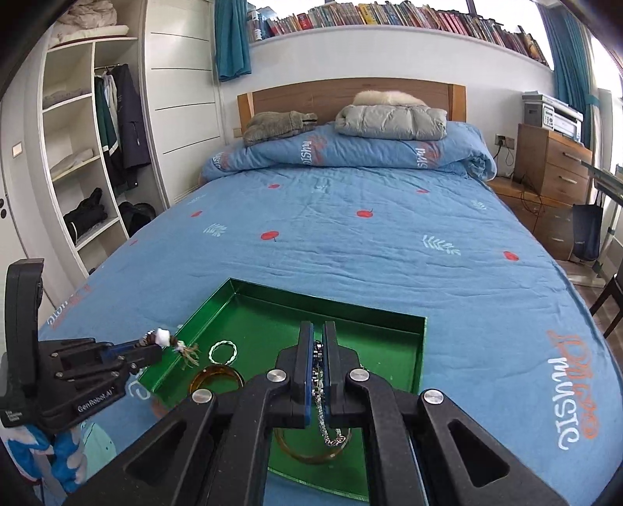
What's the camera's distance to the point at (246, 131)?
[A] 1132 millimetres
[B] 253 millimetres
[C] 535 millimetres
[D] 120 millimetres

[A]

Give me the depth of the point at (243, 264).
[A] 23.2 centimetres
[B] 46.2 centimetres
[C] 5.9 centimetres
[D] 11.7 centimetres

[B]

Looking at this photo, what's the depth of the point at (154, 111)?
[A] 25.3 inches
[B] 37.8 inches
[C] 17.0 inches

[B]

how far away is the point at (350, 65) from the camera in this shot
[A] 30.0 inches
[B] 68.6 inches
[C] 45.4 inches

[C]

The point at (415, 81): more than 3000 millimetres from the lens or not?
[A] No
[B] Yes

[A]

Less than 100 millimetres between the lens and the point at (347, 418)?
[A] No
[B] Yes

[B]

